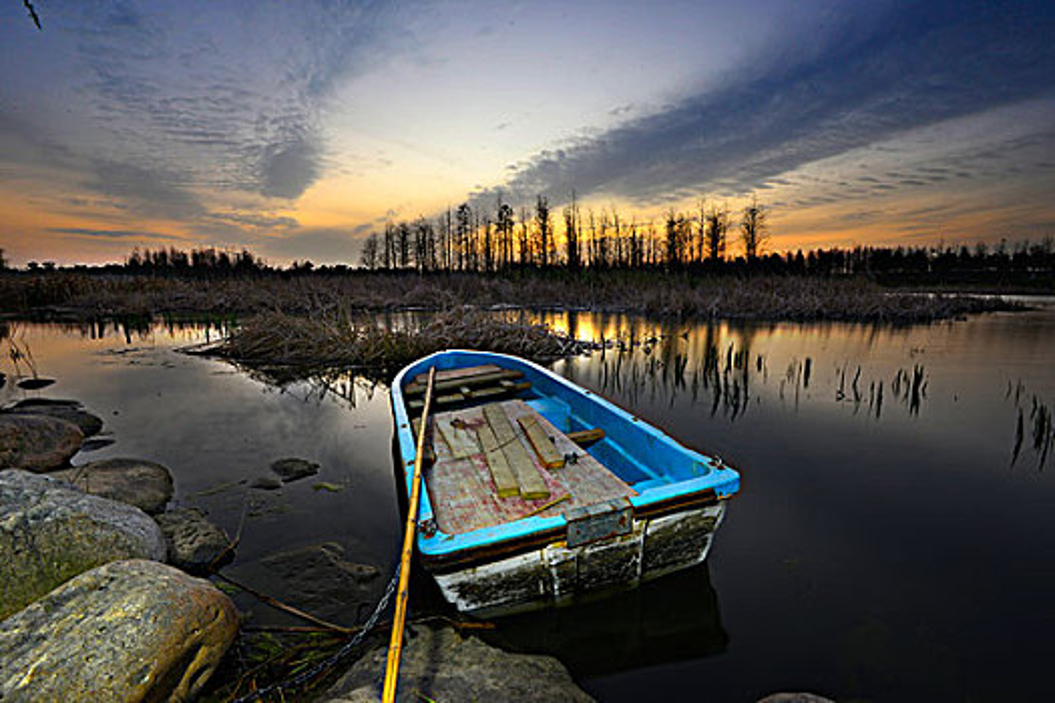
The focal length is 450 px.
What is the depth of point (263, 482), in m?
4.965
